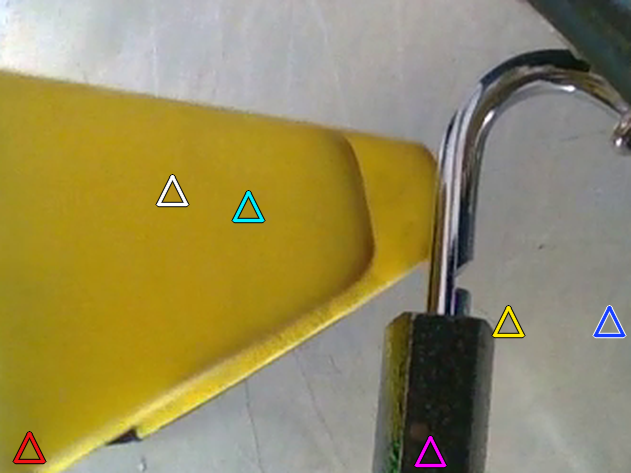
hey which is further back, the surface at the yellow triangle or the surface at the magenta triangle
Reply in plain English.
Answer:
Between the surface at the yellow triangle and the surface at the magenta triangle, the object deeper in the scene is the surface at the yellow triangle.
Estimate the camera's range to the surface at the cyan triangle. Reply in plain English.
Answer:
The distance from the camera to the surface at the cyan triangle is 3 in.
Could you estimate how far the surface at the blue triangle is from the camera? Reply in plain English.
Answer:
From the look of it, the surface at the blue triangle is 5 in from the camera.
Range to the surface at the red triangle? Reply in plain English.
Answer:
The distance from the camera to the surface at the red triangle is 2 in.
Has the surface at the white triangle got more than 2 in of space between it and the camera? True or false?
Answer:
True
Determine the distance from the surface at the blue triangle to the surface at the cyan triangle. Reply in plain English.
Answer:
The surface at the blue triangle and the surface at the cyan triangle sit about 3 in from each other.
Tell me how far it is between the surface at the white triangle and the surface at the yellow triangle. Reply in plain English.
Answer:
The actual distance between the surface at the white triangle and the surface at the yellow triangle is close to 4 in.
